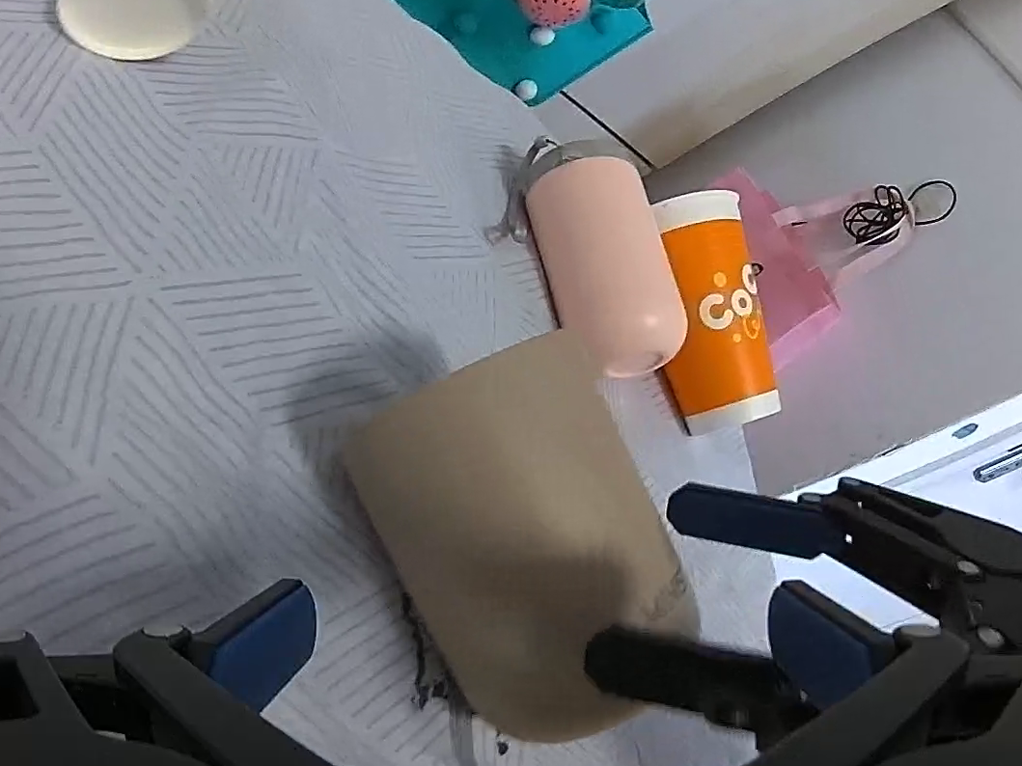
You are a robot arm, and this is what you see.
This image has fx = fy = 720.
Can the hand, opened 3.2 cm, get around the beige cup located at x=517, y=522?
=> Nope.
